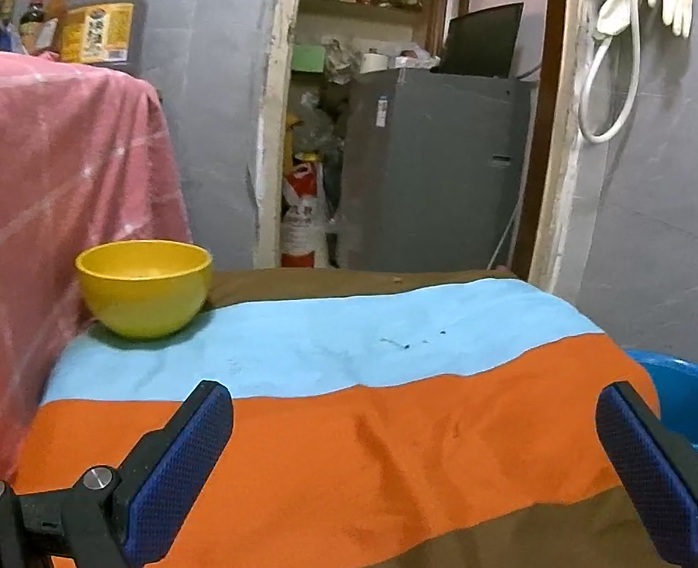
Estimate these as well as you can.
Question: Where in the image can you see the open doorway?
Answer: (429, 81)

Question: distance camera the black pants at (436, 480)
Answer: I can't see the black pants here.

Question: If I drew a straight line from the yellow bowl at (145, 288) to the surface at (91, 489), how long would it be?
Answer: About 292 millimeters

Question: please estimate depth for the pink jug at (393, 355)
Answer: I don't see the pink jug anywhere in the frame.

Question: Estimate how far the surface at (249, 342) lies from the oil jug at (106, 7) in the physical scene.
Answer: About 543 millimeters

